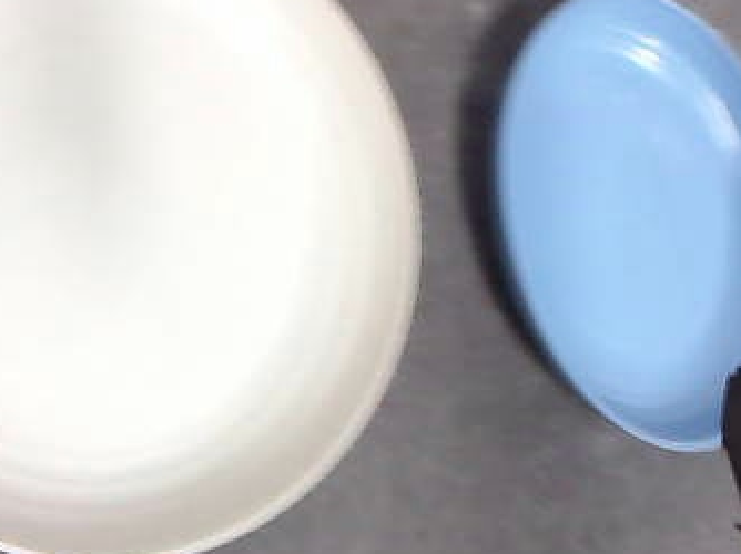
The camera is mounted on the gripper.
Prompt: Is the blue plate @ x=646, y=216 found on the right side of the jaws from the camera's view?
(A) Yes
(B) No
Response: A

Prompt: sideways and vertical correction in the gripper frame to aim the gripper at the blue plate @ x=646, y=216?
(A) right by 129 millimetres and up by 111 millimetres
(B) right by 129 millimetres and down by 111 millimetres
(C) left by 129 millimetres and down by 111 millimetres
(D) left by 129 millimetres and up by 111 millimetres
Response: B

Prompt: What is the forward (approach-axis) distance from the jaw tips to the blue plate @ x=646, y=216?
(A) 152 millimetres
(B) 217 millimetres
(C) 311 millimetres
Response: C

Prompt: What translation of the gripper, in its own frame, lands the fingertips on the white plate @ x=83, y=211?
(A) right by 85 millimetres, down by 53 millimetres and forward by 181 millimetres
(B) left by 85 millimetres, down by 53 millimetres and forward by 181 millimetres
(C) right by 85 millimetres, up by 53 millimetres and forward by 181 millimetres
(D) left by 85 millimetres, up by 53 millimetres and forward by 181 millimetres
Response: B

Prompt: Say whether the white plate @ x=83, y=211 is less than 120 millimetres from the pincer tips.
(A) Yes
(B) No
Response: B

